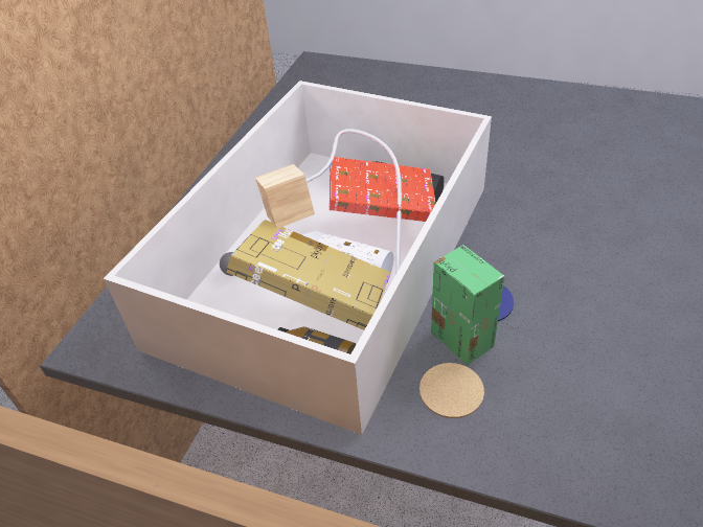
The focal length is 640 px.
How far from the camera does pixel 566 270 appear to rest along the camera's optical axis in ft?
3.679

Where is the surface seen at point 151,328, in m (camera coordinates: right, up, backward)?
(-0.303, -0.099, -0.977)

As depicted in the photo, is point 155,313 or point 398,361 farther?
point 398,361

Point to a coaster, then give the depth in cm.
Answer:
[451,390], 95.6 cm

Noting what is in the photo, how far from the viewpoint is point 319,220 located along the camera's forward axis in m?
1.253

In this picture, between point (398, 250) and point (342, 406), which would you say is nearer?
point (342, 406)

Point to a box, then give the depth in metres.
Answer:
(466, 303), 0.907 metres

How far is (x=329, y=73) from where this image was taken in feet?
5.480

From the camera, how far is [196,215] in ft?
3.558

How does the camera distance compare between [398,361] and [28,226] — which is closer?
[398,361]

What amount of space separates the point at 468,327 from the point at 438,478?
0.703 feet

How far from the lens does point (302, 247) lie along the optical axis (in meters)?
1.027

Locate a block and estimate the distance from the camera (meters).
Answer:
(285, 196), 1.031 meters

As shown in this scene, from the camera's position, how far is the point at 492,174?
132.8 cm

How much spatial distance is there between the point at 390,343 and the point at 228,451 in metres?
1.040

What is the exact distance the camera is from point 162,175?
144.1cm

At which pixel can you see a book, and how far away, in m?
(310, 273), 0.962 m

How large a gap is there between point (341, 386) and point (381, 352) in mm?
82

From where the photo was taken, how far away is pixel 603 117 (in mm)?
1452

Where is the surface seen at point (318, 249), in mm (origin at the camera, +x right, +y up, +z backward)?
(-53, 23, -1040)

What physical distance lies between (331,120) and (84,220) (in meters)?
0.521
